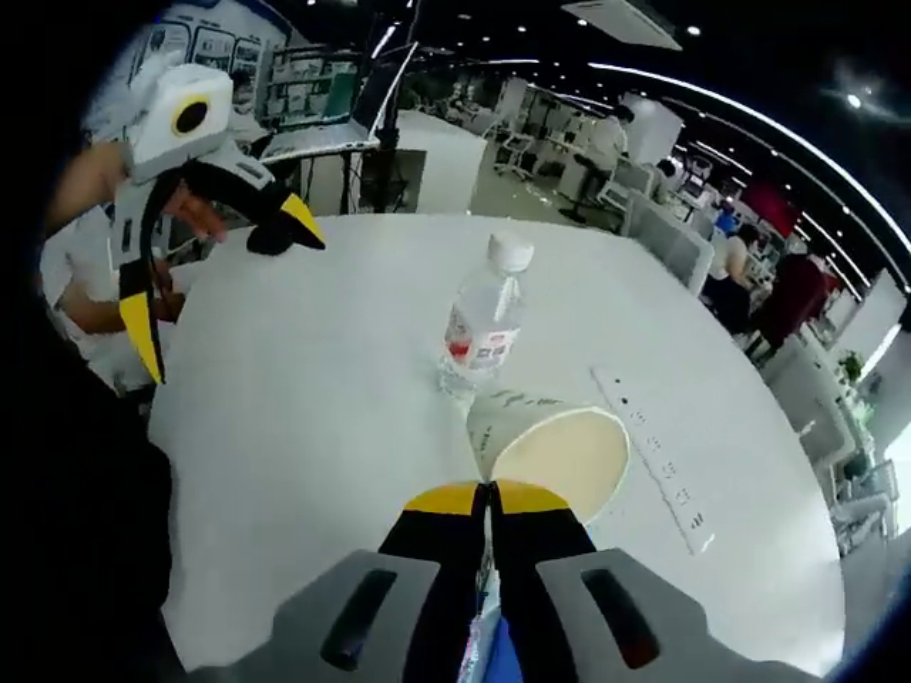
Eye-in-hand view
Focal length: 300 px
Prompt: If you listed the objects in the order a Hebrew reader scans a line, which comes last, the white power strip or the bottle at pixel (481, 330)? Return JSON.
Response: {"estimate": "the bottle"}

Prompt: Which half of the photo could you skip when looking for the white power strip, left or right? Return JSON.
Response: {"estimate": "left"}

